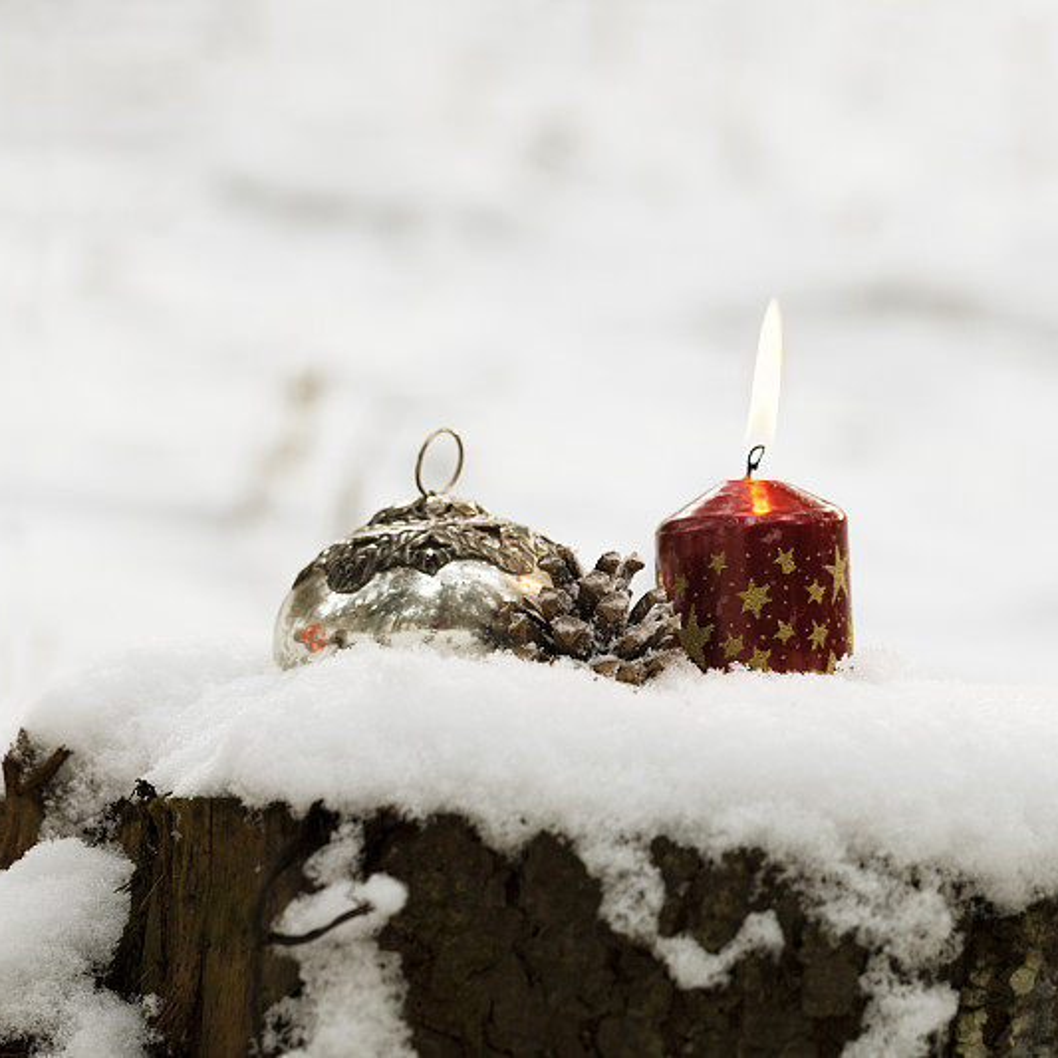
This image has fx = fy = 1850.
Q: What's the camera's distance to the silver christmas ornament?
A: It's roughly 47.1 centimeters from the lens.
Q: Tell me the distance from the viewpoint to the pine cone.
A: 48.3 centimeters from the camera.
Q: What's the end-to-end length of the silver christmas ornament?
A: Approximately 7.5 centimeters.
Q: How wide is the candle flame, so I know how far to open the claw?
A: I'd put it at 0.8 centimeters.
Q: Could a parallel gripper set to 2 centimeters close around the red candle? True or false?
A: false
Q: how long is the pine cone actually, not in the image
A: Looks like 4.4 centimeters.
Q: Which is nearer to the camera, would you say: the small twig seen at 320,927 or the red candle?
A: Pretty sure it's the small twig.
